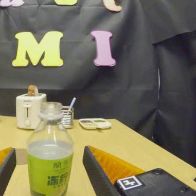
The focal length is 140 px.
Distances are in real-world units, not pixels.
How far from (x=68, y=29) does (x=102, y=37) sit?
0.250 m

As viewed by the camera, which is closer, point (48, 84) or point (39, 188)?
point (39, 188)

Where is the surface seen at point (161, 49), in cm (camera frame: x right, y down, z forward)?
(52.5, -40.3, 93.0)

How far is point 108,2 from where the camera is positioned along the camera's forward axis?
920 mm

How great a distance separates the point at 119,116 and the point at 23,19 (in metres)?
1.046

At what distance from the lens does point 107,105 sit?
92.3 cm

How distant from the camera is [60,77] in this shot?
0.827m

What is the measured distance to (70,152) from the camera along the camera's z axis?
13.3 centimetres

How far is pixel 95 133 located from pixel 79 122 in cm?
13.5

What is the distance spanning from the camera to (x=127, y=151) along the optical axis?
404 mm

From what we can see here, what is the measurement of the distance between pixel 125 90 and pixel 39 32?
0.751 metres

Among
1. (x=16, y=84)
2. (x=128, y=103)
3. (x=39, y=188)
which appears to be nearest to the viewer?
(x=39, y=188)

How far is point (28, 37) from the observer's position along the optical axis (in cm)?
76.5

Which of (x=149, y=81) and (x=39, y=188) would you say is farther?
(x=149, y=81)

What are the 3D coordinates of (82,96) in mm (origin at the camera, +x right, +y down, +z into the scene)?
(-101, -14, 874)

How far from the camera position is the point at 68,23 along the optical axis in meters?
0.844

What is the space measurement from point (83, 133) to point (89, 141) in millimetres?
98

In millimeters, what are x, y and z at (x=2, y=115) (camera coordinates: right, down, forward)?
(-590, 138, 720)

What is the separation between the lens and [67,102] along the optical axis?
84.9 centimetres

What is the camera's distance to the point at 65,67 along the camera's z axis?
83.6cm

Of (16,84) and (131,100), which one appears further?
(131,100)

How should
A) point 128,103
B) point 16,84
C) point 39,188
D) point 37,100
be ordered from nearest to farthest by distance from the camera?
point 39,188, point 37,100, point 16,84, point 128,103

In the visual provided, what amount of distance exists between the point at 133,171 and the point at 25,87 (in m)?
0.830
